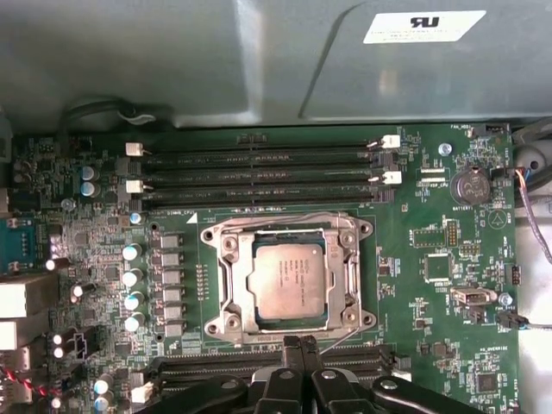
the surface at (59, 282) range from camera (meters) = 0.20
farther item, the surface at (190, 298) vs the surface at (320, 40) = surface at (190, 298)
measured depth of the surface at (252, 310) (meters) = 0.20
lens-to-surface at (198, 78) distance (meters) = 0.14
range to the surface at (15, 158) (meters) = 0.20
camera-to-surface at (16, 324) distance (meters) = 0.17
